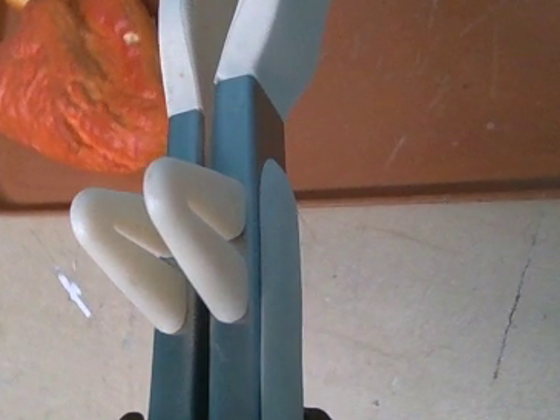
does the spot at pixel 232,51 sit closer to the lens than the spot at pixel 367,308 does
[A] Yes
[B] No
[A]
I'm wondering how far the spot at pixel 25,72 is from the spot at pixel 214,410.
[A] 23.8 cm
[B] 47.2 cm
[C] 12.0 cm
[A]
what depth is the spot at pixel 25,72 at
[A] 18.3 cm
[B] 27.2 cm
[B]
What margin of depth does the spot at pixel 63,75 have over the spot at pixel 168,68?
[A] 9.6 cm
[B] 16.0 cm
[B]
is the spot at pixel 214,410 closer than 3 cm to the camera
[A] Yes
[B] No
[B]
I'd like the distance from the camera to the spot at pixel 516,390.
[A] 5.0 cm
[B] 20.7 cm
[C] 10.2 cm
[B]
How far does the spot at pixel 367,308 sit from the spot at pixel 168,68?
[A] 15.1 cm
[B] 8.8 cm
[A]
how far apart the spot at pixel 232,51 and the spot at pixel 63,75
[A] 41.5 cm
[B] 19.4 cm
[B]
